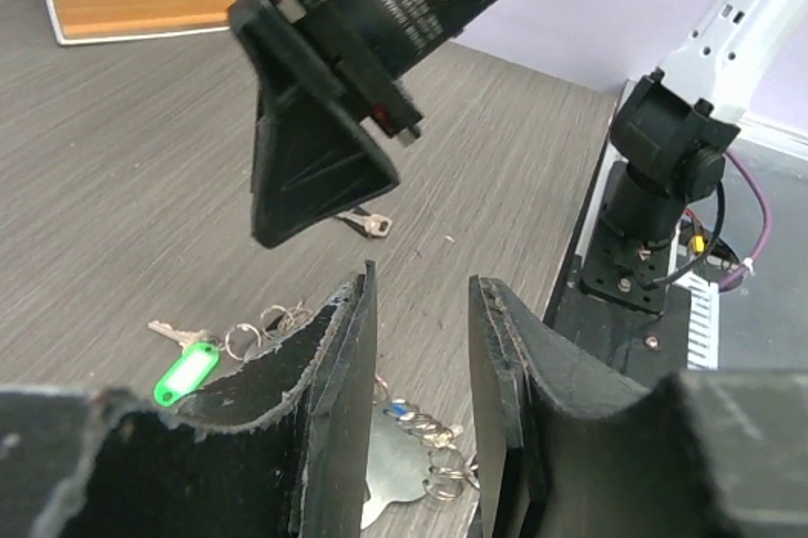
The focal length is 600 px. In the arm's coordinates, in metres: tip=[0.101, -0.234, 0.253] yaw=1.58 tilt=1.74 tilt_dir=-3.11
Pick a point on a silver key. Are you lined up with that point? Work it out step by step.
Silver key: pixel (181, 336)
Going straight down, the gripper lands: below the picture
Offset right in the picture ≈ -0.134 m
Offset up in the picture ≈ 0.154 m
Picture right, in the arm's axes = (cos(yaw), sin(yaw)) = (cos(1.58), sin(1.58)) = (-0.009, 1.000)
Picture up, in the arm's axes = (-sin(yaw), cos(yaw)) = (-1.000, -0.009)
Move = offset right * picture right + offset up * picture up = -0.134 * (-0.009, 1.000) + 0.154 * (-1.000, -0.009) = (-0.153, -0.135) m
Target = tip + move = (0.101, -0.234) + (-0.153, -0.135) = (-0.052, -0.369) m
Length of the move = sqrt((-0.153)^2 + (-0.135)^2) = 0.204 m
Lined up (within 0.02 m)? 0.204 >= 0.02, so no
